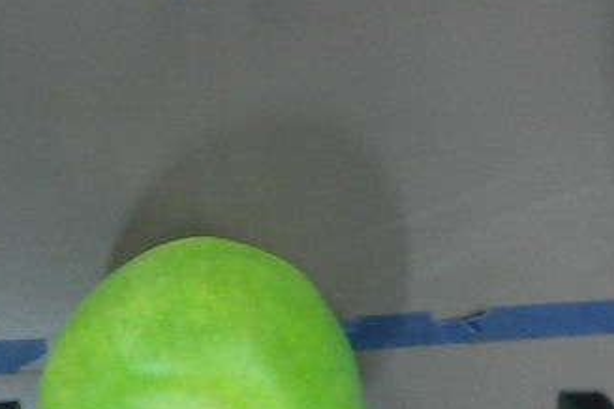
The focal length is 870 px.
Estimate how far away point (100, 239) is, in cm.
24.7
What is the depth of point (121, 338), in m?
0.19
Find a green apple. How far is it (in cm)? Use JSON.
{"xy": [201, 402], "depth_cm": 17.8}
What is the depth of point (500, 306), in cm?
24.1
